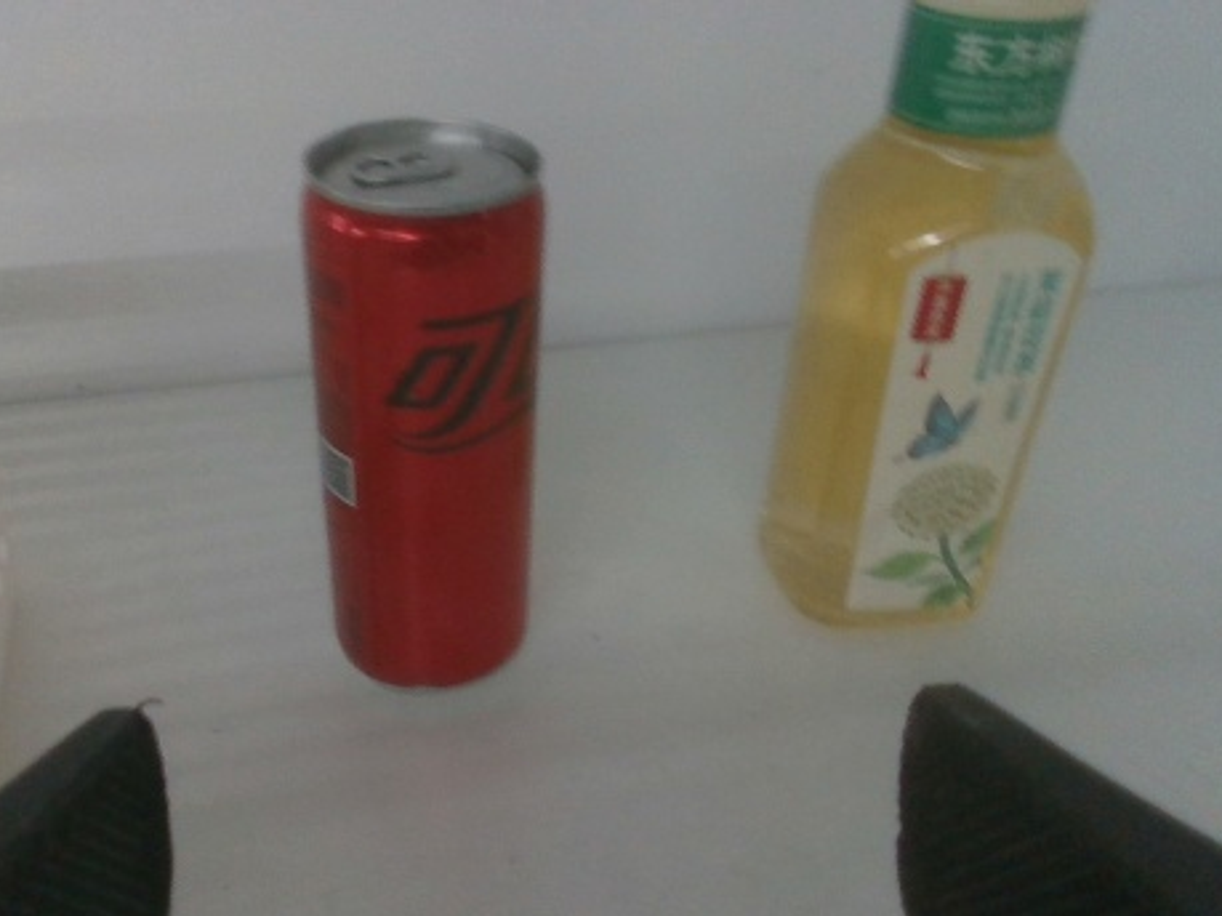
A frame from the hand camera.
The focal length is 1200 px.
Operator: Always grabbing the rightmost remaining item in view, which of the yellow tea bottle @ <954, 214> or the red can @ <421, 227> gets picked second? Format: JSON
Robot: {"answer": "the red can"}
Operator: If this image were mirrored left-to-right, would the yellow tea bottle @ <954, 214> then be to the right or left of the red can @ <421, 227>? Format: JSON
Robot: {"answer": "left"}
